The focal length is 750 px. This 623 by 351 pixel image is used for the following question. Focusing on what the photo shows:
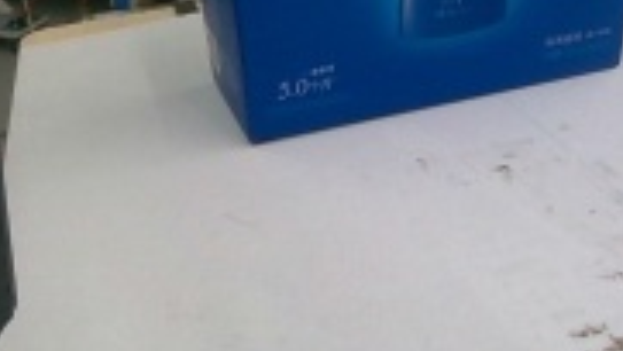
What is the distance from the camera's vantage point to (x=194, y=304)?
32.1 cm

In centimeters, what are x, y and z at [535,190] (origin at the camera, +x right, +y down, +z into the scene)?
(10.9, 0.7, 37.6)

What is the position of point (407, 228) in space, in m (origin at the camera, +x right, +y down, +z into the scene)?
(0.045, 0.025, 0.357)

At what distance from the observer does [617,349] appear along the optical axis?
0.29 meters

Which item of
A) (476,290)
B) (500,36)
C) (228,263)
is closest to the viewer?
(476,290)

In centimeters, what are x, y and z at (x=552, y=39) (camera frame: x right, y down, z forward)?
(14.5, -8.2, 45.6)

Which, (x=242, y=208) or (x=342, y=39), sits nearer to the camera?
(x=242, y=208)

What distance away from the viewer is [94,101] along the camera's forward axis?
19.63 inches

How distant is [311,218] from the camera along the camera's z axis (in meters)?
0.37

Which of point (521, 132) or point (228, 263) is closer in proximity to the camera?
point (228, 263)

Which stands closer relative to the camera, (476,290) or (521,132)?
(476,290)

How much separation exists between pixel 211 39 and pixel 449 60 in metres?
0.15

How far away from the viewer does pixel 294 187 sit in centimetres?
39.3

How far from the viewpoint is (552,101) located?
1.495 ft

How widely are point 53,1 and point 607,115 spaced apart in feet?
8.72

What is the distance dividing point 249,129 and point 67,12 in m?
2.46

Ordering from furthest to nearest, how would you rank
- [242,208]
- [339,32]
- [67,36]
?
[67,36] → [339,32] → [242,208]

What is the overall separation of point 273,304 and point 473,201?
0.383 feet

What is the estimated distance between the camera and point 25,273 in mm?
345

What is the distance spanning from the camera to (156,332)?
30.7 centimetres

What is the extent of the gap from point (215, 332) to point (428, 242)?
0.350 feet

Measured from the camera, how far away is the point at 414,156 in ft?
1.35

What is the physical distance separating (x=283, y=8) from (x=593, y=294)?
0.20m
